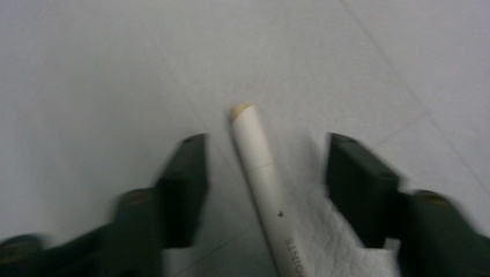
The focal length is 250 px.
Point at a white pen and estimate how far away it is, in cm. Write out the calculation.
Location: (266, 192)
Endpoints: (252, 197), (280, 188)
Apparent size = √((280 − 252)² + (197 − 188)²) = 29 px
Real size ≈ 1.3 cm
Depth = focal length × real size / apparent size = 250 × 1.3 / 29 = 11.2 cm
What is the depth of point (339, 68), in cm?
12.2
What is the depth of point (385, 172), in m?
0.067
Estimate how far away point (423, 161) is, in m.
0.116
